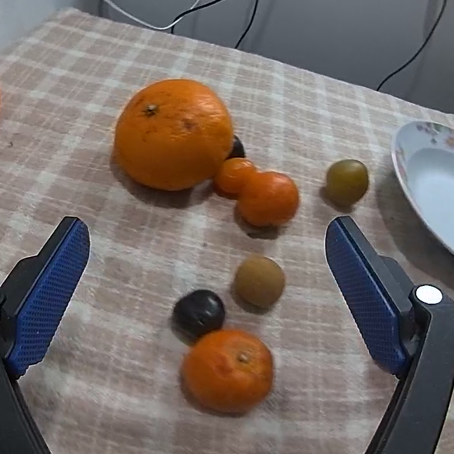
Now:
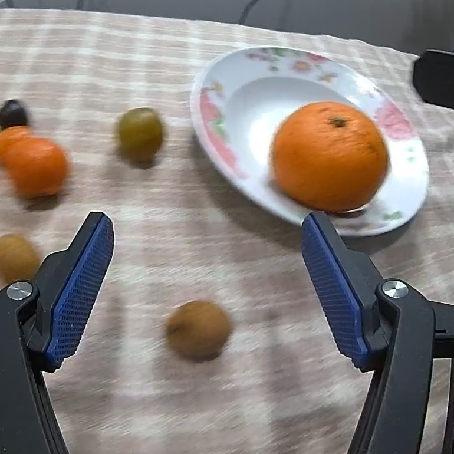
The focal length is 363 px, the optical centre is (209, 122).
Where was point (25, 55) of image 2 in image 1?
[220, 88]
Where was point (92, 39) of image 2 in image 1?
[279, 87]
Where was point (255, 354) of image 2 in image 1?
hidden
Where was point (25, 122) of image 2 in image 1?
[243, 155]
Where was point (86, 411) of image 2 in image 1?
[312, 418]
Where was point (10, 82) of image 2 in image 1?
hidden
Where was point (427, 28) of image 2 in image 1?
out of view
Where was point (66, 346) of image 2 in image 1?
on the gripper
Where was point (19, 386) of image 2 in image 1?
on the gripper
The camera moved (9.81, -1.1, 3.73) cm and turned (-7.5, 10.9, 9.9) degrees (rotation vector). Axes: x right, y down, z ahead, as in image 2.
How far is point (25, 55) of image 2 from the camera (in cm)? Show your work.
In image 1: (220, 88)
Lens distortion: too large to triangulate
Estimated depth ≈ 28.1 cm
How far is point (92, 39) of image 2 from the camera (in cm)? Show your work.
In image 1: (279, 87)
Lens distortion: too large to triangulate
Estimated depth ≈ 31.1 cm
